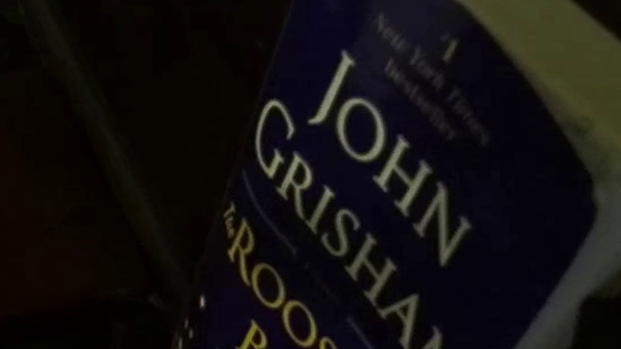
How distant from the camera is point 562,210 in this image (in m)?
0.156

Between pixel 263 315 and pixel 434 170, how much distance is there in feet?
0.274

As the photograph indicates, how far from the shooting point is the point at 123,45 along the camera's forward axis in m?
0.370

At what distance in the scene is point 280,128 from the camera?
21.7cm

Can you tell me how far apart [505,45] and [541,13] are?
1.4cm

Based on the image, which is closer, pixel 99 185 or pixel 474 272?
pixel 474 272

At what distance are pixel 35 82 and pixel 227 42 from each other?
161 millimetres

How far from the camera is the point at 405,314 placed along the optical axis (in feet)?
0.633

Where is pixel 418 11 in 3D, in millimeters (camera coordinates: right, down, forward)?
(21, -32, 174)

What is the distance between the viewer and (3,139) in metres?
0.382

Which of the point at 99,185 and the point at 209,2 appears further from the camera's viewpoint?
the point at 99,185

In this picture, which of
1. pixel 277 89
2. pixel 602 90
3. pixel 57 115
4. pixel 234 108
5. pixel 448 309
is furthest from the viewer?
pixel 57 115

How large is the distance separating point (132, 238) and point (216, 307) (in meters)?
0.124

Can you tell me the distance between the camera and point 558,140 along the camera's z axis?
0.508ft

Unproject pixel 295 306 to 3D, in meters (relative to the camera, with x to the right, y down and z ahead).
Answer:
(-0.004, 0.036, 0.226)

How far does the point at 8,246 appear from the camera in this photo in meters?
0.341

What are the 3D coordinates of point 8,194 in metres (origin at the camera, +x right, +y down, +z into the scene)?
(-0.135, 0.009, 0.361)

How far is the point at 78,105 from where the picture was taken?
398 millimetres

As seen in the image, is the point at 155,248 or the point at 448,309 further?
the point at 155,248

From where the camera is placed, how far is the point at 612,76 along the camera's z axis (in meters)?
0.159

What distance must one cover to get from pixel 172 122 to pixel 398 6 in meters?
0.181

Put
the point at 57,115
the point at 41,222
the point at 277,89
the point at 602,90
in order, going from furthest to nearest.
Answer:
the point at 57,115, the point at 41,222, the point at 277,89, the point at 602,90

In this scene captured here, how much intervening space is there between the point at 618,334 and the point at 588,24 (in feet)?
0.194
